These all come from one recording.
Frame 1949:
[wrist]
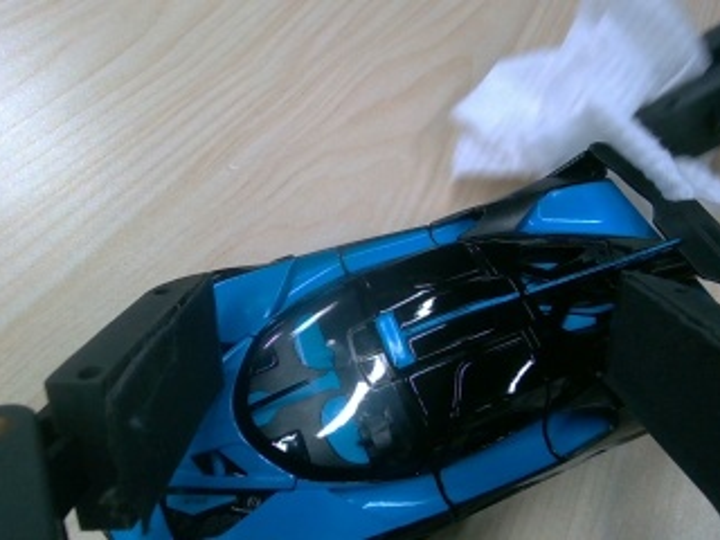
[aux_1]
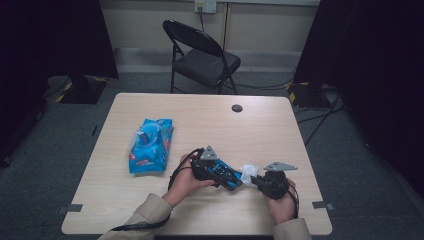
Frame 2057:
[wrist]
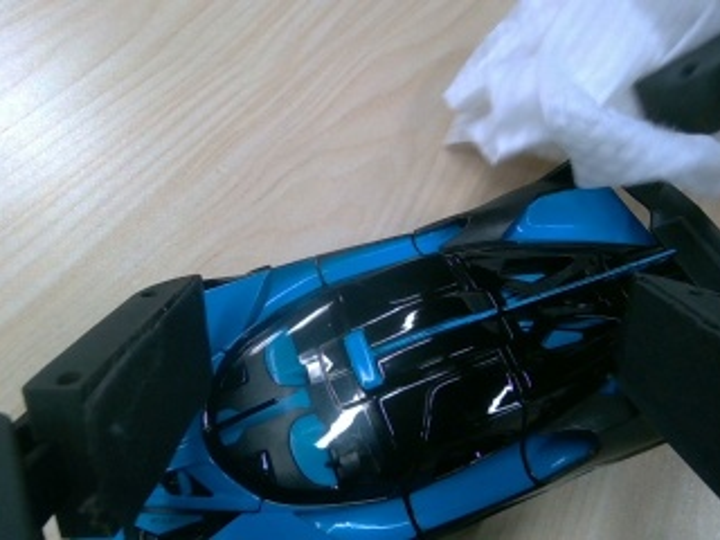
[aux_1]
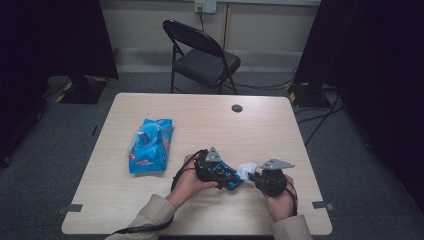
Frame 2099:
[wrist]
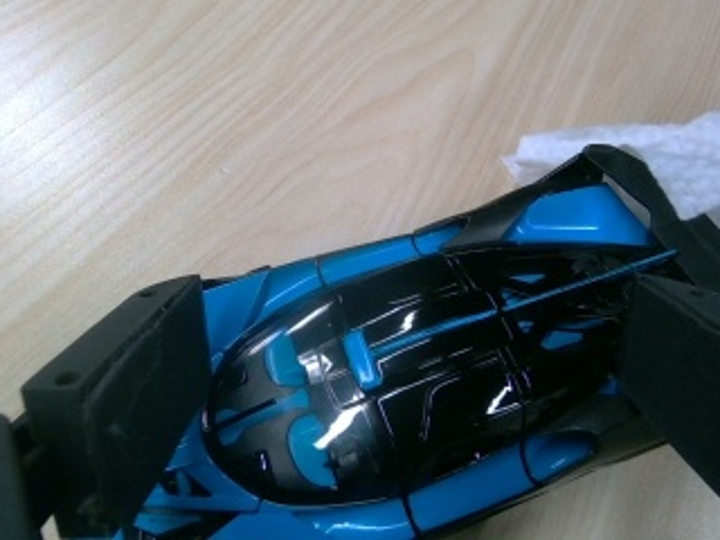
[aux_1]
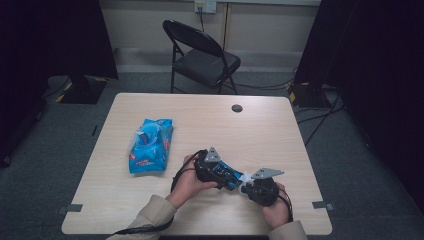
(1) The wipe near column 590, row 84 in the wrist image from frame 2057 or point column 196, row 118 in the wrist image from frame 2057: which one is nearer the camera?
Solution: Pretty sure it's the wipe near column 590, row 84 in the wrist image from frame 2057.
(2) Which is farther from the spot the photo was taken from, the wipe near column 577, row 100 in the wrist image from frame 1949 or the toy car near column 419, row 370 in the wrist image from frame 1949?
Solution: The wipe is more distant.
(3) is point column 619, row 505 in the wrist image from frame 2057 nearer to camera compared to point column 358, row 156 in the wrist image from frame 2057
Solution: Yes
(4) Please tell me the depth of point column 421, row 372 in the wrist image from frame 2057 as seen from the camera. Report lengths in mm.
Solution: Maybe 90 millimetres.
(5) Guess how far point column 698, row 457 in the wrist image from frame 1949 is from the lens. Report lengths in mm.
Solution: Approximately 68 millimetres.
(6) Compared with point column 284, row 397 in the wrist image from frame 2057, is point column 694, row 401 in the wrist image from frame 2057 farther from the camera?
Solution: No
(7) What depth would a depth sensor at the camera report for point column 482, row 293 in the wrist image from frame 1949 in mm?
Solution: Estimated at 88 millimetres.
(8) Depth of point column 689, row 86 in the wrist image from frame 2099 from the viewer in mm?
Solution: Maybe 193 millimetres.
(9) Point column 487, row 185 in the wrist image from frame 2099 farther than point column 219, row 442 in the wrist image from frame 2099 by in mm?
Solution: 76 millimetres more distance.
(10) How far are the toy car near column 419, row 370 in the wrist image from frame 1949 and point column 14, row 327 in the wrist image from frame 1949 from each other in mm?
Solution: 109 millimetres
